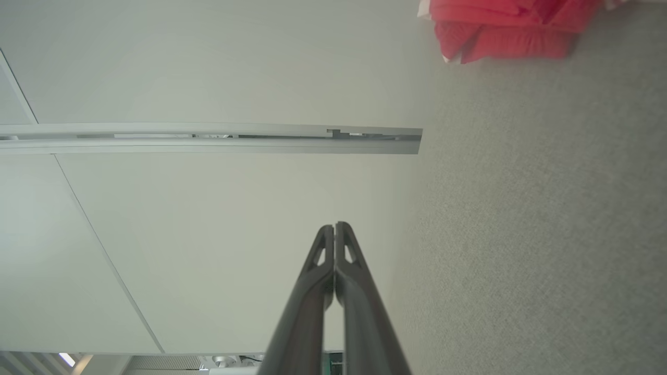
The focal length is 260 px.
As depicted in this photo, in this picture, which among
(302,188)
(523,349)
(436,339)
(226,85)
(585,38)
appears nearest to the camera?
(585,38)

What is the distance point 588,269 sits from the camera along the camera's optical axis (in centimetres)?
12.8

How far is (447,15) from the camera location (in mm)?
203

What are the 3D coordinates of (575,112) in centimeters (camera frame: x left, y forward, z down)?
(-13.3, 13.6, -5.3)

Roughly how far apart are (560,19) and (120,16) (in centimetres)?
79.5

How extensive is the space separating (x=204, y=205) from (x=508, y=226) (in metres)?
0.768

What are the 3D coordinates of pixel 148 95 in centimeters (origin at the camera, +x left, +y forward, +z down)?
(45.6, 62.2, -28.0)

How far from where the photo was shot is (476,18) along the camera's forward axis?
0.188 meters

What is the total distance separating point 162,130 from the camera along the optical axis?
0.663 metres

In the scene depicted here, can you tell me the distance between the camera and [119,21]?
548mm

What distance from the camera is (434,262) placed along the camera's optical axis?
305mm

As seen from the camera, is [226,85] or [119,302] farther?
[119,302]

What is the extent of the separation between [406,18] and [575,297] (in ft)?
2.040

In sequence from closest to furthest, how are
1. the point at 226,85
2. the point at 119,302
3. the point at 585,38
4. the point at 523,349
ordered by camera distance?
the point at 585,38 < the point at 523,349 < the point at 226,85 < the point at 119,302

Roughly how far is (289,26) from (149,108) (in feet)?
1.321

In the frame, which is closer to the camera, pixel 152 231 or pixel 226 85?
pixel 226 85

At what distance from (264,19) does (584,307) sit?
68.5 cm

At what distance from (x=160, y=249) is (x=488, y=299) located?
0.927 m

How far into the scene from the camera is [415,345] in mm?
350

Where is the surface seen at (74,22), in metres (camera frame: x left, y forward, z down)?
(0.591, 0.546, -0.428)

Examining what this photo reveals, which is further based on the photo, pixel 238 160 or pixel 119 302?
pixel 119 302

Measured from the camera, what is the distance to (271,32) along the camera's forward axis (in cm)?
56.0

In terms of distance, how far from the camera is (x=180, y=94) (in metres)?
0.622
